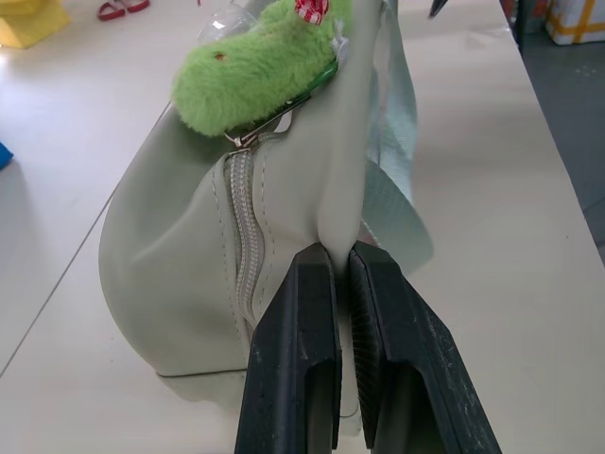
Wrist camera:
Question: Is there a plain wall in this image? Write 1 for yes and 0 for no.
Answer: 0

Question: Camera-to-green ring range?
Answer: I don't see a green ring.

